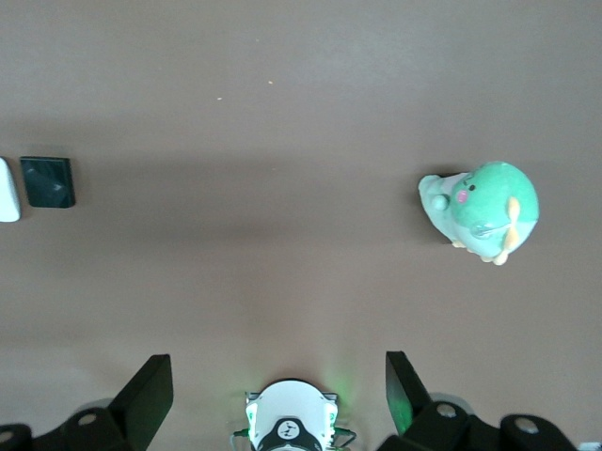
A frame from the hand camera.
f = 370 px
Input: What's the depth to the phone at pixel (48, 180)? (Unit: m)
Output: Its depth is about 0.593 metres.
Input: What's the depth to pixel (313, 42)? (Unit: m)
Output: Its depth is about 0.537 metres.
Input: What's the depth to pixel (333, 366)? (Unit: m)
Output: Its depth is about 0.730 metres.
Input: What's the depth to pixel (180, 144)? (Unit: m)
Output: Its depth is about 0.587 metres.
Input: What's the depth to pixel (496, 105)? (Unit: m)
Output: Its depth is about 0.563 metres.
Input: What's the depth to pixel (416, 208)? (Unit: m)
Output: Its depth is about 0.619 metres.
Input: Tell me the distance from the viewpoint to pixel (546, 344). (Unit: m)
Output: Pixel (546, 344) sits about 0.708 metres away.
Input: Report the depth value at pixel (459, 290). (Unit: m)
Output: Roughly 0.671 metres.
